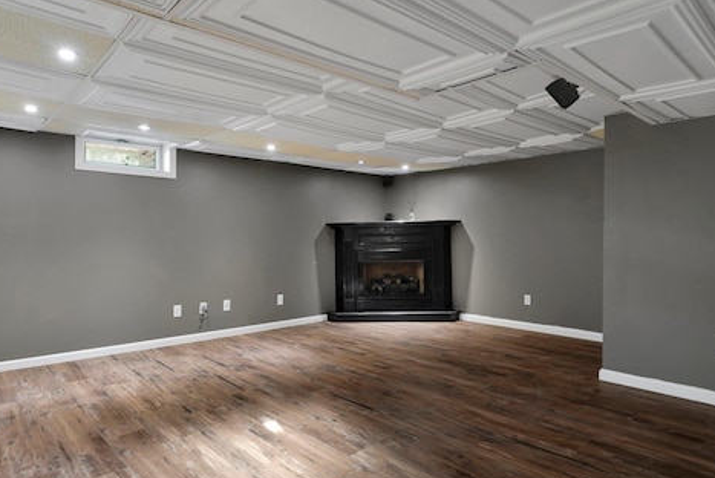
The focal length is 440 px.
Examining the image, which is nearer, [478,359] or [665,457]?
[665,457]

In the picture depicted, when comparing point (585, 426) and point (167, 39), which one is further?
point (585, 426)

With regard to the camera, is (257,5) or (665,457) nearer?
(257,5)

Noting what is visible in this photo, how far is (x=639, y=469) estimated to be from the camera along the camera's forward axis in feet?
7.91

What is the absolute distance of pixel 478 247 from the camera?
6626 millimetres

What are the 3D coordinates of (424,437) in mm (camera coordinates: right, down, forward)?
(409, 1235, 2720)

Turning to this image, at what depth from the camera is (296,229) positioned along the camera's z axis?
246 inches

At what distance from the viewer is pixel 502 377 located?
3.96 m

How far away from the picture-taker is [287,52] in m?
2.41

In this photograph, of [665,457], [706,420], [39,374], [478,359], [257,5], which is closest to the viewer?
[257,5]

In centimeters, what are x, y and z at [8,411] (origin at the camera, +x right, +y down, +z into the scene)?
(-250, 123, 290)

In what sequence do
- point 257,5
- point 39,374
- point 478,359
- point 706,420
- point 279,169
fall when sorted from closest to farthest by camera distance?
point 257,5, point 706,420, point 39,374, point 478,359, point 279,169

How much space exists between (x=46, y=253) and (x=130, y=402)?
6.35 ft

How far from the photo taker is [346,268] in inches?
264

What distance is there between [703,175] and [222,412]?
3.98m

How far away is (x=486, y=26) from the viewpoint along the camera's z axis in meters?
2.15

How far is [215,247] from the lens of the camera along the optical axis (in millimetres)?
5318

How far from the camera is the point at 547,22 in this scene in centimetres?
215

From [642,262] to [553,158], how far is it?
245 cm

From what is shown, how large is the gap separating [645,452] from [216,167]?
486 centimetres

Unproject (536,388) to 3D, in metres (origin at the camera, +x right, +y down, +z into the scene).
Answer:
(1.45, 1.23, 3.69)

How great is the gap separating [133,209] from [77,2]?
10.2ft

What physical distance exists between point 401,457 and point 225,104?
2694mm
